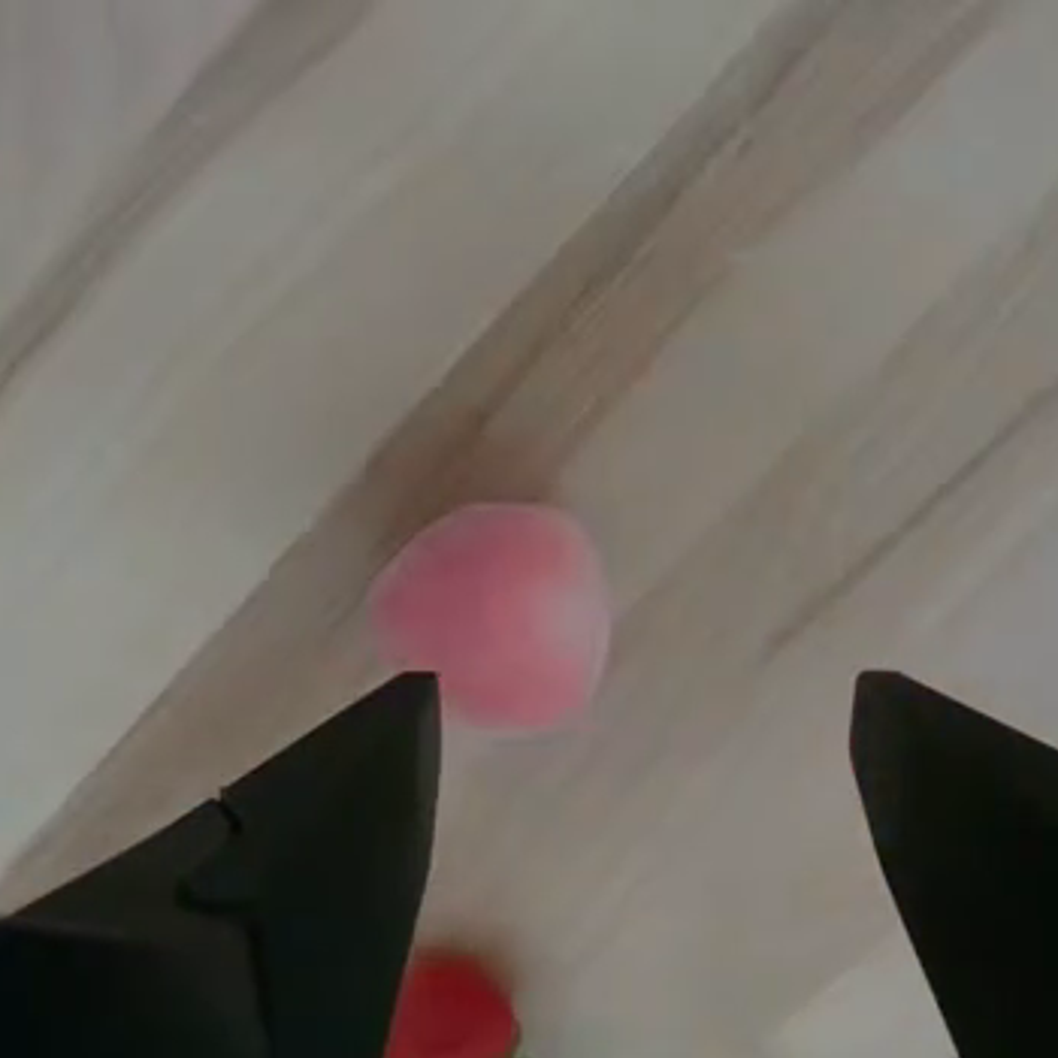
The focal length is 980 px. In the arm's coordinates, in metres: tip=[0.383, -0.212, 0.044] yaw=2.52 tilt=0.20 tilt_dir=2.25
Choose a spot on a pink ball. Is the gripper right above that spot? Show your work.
Pink ball: pixel (488, 593)
Where the gripper would land: (588, 588)
Error right in the image: about -0.015 m
Error up in the image: about 0.002 m
Image right, in the arm's axes = (cos(yaw), sin(yaw)) = (cos(2.52), sin(2.52)) = (-0.813, 0.582)
Image up, in the arm's axes = (-sin(yaw), cos(yaw)) = (-0.582, -0.813)
Move = error right * image right + error up * image up = -0.015 * (-0.813, 0.582) + 0.002 * (-0.582, -0.813) = (0.011, -0.010) m
Target = tip + move = (0.383, -0.212) + (0.011, -0.010) = (0.394, -0.222) m
Distance to move = sqrt(0.011^2 + (-0.010)^2) = 0.015 m
Lined up (within 0.02 m)? 0.015 < 0.02, so yes
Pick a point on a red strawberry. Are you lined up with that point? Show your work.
Red strawberry: pixel (454, 1026)
Where the gripper would land: (588, 588)
Error right in the image: about -0.023 m
Error up in the image: about -0.086 m
Image right, in the arm's axes = (cos(yaw), sin(yaw)) = (cos(2.52), sin(2.52)) = (-0.813, 0.582)
Image up, in the arm's axes = (-sin(yaw), cos(yaw)) = (-0.582, -0.813)
Move = error right * image right + error up * image up = -0.023 * (-0.813, 0.582) + (-0.086) * (-0.582, -0.813) = (0.069, 0.057) m
Target = tip + move = (0.383, -0.212) + (0.069, 0.057) = (0.452, -0.155) m
Distance to move = sqrt(0.069^2 + 0.057^2) = 0.089 m
Lined up (within 0.02 m)? 0.089 >= 0.02, so no
